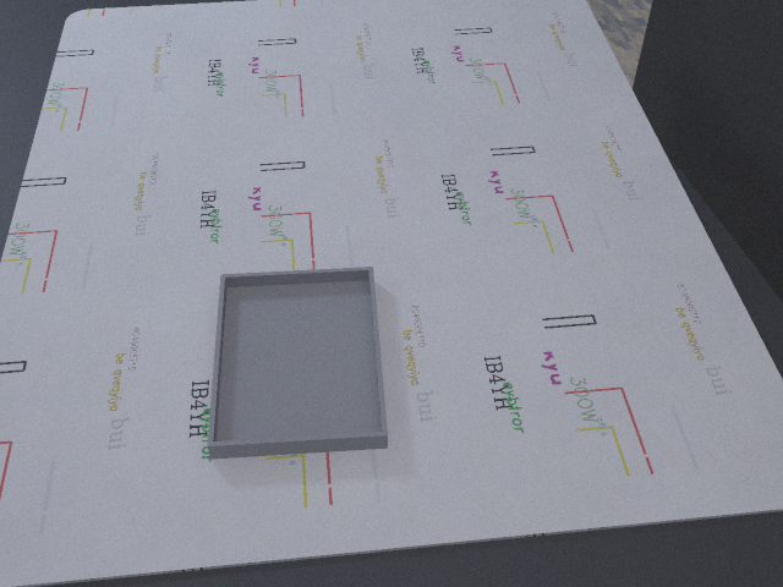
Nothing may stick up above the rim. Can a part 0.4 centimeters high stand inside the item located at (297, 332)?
Yep.
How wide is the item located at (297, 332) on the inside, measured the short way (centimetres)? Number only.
8.0
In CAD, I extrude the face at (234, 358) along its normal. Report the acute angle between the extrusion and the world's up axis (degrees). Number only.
0
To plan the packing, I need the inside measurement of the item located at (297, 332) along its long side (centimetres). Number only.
10.9
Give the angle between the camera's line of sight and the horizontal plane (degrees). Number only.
47
